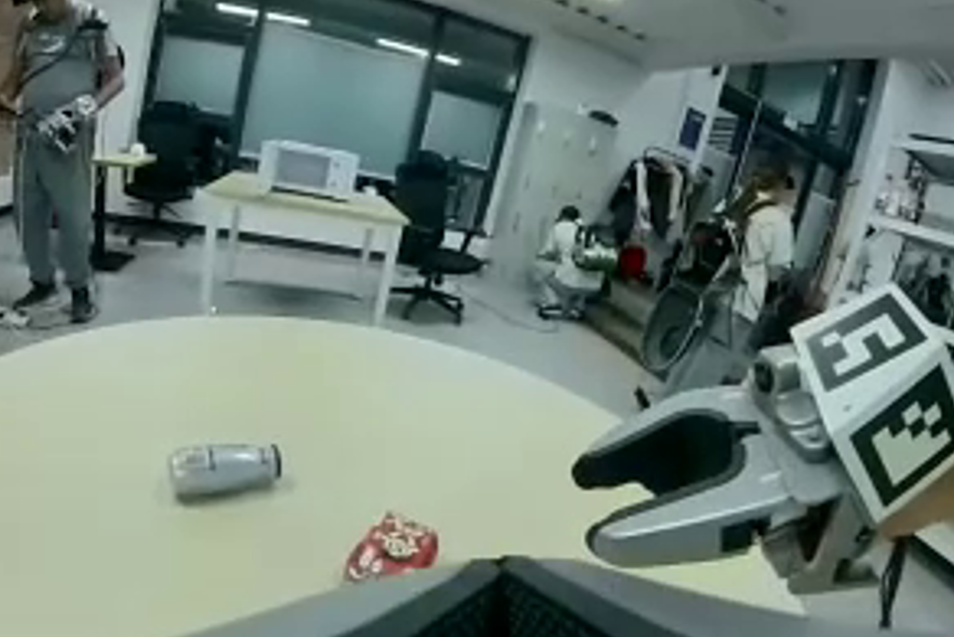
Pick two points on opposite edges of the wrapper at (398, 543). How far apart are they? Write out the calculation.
True size ≈ 7.2 cm
Opposite edges: (353, 551), (437, 537)
Size in the image = √((437 - 353)² + (551 - 537)²) = 85 px
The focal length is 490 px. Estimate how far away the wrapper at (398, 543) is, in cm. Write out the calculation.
Distance = focal length · true size / size in the image = 490 · 7.2 / 85 = 41.5 cm
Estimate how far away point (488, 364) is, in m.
0.887
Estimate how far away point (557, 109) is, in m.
4.296
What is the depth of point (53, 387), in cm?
47.1
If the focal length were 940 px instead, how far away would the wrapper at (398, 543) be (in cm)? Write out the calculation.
Distance = focal length · true size / size in the image = 940 · 7.2 / 85 = 79.6 cm
